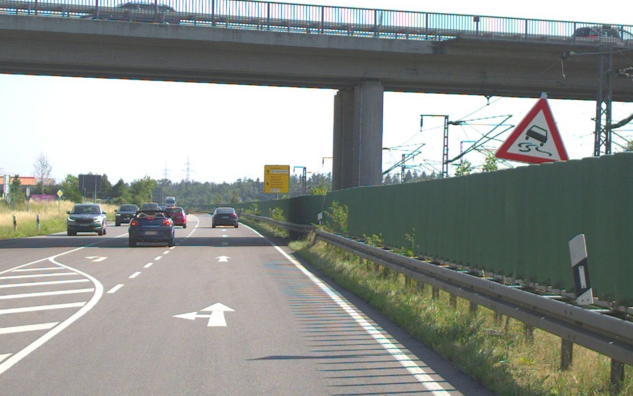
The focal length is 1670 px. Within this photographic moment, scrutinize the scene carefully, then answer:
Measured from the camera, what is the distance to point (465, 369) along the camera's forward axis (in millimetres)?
15482

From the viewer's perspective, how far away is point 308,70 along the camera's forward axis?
220ft

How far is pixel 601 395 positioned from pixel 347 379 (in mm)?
2465

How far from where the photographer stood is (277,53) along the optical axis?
6617 cm

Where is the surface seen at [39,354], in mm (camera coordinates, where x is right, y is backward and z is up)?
(-2757, -16535, -1544)

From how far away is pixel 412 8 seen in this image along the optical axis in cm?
6677

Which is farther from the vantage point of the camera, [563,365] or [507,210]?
[507,210]

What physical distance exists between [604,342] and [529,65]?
5931 centimetres

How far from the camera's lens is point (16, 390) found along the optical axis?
13367mm

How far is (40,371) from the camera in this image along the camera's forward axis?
48.7ft

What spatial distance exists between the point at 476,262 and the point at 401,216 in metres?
10.7

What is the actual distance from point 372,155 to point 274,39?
24.2 feet

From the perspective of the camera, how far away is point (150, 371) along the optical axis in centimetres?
1496

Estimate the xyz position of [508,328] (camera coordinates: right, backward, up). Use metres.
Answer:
(2.08, -18.10, -1.40)

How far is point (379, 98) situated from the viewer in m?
68.6

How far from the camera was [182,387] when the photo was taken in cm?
1364

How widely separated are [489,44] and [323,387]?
55.3 metres

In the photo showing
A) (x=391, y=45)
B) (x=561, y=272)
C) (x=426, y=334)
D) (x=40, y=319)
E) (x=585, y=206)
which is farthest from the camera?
(x=391, y=45)

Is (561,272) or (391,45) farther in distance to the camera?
(391,45)

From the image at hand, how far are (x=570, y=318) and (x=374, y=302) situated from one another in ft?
38.0

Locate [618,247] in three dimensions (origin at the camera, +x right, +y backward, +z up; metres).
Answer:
(2.46, -13.74, -0.40)

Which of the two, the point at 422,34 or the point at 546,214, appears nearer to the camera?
the point at 546,214

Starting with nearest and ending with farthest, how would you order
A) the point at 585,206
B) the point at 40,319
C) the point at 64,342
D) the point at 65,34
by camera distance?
the point at 585,206 → the point at 64,342 → the point at 40,319 → the point at 65,34
